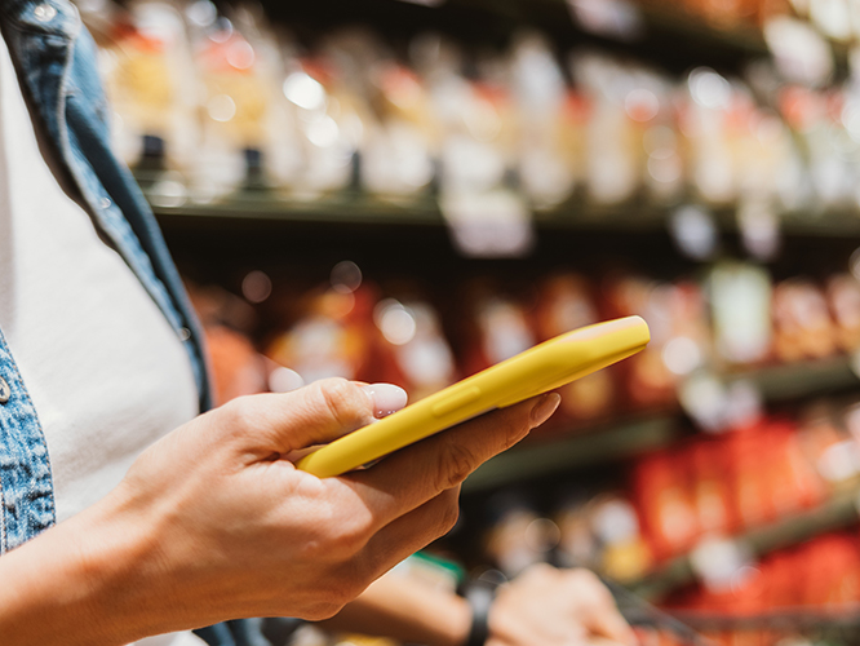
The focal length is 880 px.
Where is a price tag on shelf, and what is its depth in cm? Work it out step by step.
Pixel: (488, 224)
Opposite edges: (440, 208), (531, 237)
Apparent span = √((531 − 440)² + (237 − 208)²) = 96 px
Real span ≈ 9.9 cm
Depth = focal length × real span ÷ apparent span = 880 × 9.9 ÷ 96 = 90.8 cm
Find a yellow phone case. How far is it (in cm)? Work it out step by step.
Pixel: (486, 394)
Opposite edges: (302, 469), (647, 327)
Apparent span = √((647 − 302)² + (469 − 327)²) = 373 px
Real span ≈ 14.1 cm
Depth = focal length × real span ÷ apparent span = 880 × 14.1 ÷ 373 = 33.3 cm
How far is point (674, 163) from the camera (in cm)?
115.4
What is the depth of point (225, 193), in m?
0.733
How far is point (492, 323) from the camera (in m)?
1.029
